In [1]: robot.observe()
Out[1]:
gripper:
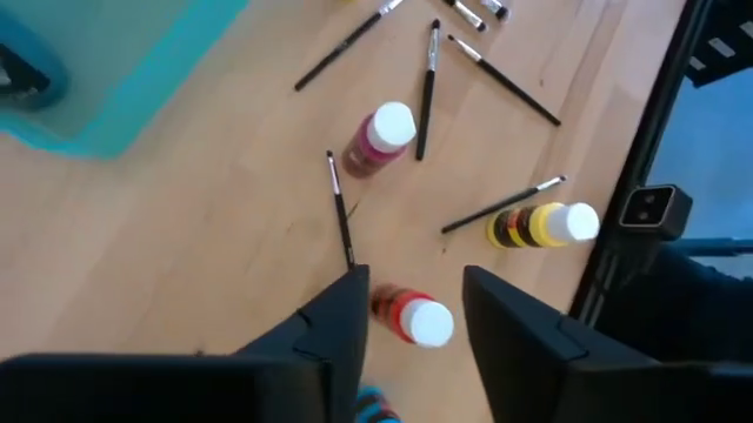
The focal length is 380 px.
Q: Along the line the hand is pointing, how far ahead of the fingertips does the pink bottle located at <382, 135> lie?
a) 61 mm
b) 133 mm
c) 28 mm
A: b)
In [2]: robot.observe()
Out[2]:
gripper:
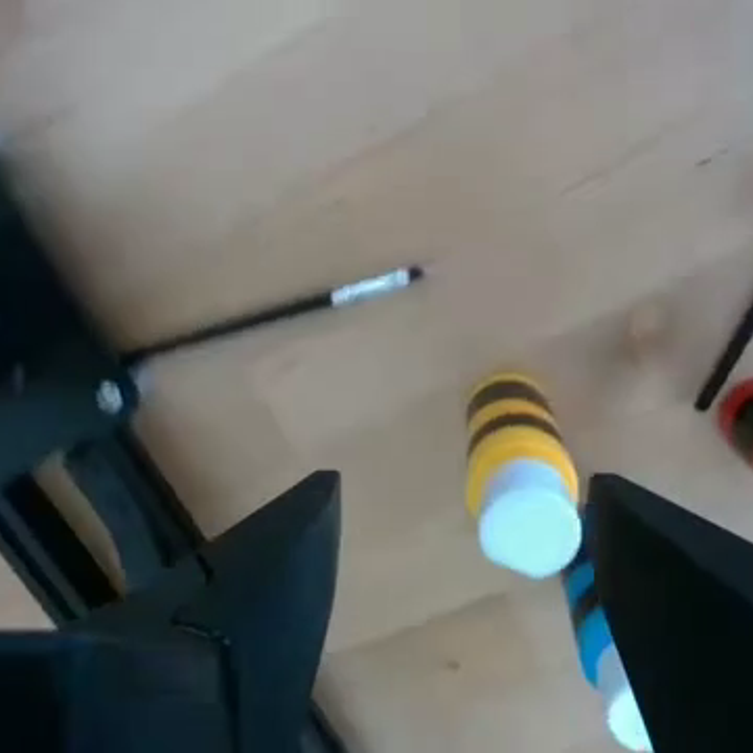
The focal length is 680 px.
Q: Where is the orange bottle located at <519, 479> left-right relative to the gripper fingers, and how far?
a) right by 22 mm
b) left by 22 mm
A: a)
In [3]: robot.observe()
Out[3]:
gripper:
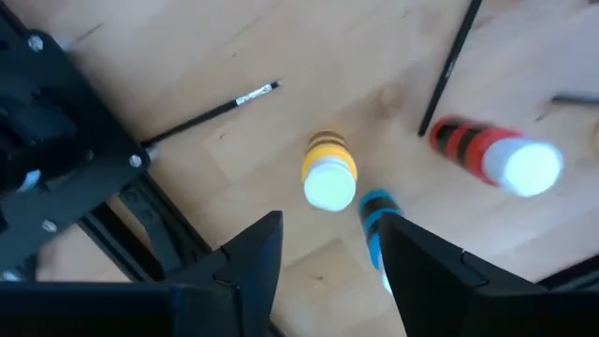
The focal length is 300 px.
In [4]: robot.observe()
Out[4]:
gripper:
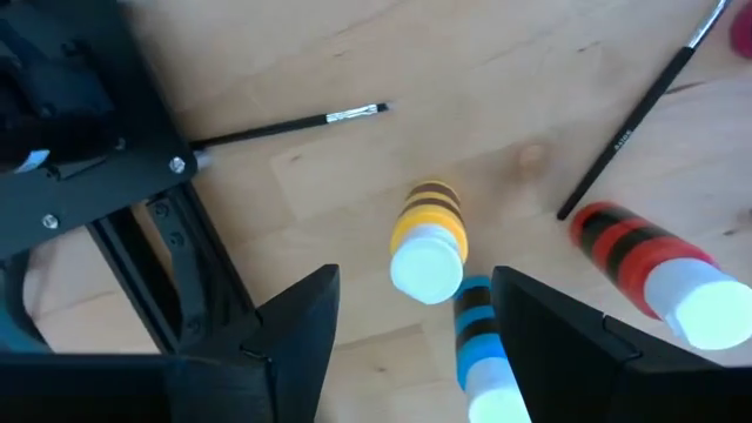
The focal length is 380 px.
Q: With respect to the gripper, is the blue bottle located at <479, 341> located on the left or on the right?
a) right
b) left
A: a)
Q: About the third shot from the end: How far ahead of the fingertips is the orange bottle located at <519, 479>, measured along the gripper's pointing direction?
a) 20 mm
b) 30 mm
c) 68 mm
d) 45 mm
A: c)
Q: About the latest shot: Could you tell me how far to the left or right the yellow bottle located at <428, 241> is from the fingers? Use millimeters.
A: Right by 8 mm
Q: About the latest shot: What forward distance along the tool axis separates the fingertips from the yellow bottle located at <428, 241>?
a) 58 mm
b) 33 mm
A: b)
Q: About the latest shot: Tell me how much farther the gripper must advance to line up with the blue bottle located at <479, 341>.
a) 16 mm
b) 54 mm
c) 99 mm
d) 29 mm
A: b)
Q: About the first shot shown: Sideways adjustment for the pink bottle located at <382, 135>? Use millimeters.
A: Left by 9 mm
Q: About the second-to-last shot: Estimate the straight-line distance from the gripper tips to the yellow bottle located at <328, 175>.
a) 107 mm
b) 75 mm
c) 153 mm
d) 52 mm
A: d)
